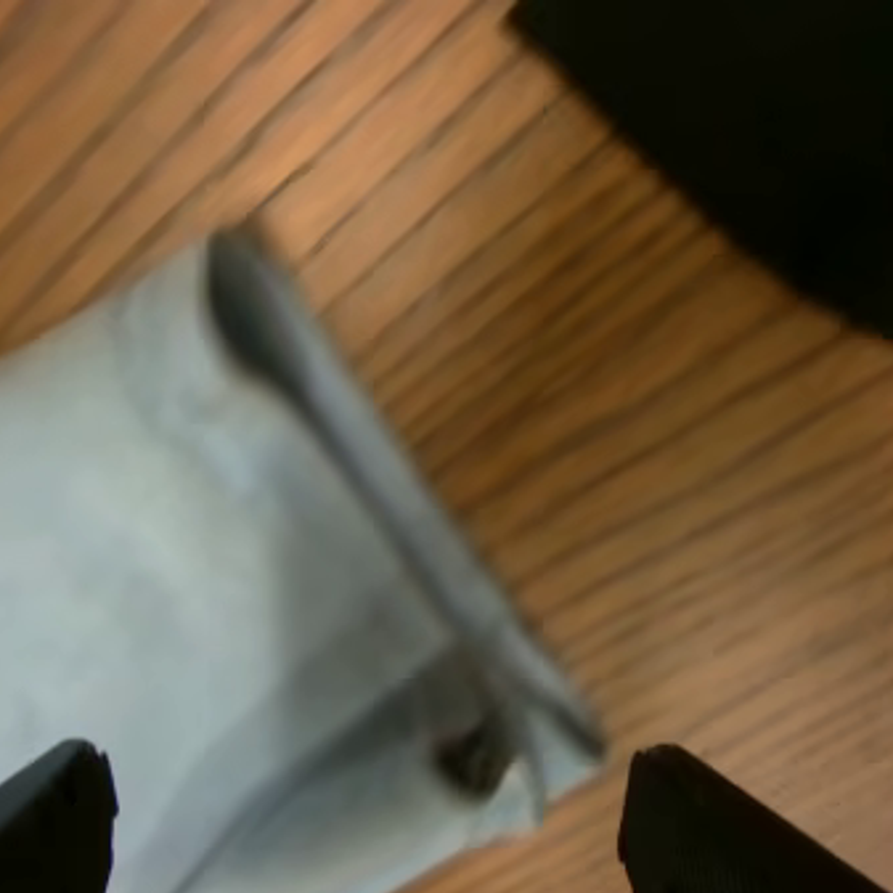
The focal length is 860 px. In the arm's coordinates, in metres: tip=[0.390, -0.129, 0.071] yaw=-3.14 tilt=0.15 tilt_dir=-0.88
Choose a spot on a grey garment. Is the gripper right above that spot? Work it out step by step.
Grey garment: pixel (136, 557)
Spot straight below the gripper: (404, 533)
Gap right in the image ~ -0.053 m
Gap up in the image ~ -0.007 m
Image right, in the arm's axes = (cos(yaw), sin(yaw)) = (cos(-3.14), sin(-3.14)) = (-1.000, -0.002)
Image up, in the arm's axes = (-sin(yaw), cos(yaw)) = (0.002, -1.000)
Move = gap right * image right + gap up * image up = -0.053 * (-1.000, -0.002) + (-0.007) * (0.002, -1.000) = (0.053, 0.007) m
New position = tip + move = (0.390, -0.129) + (0.053, 0.007) = (0.443, -0.122) m
Length of the move = sqrt(0.053**2 + 0.007**2) = 0.053 m
Lined up (within 0.02 m)? 0.053 >= 0.02, so no
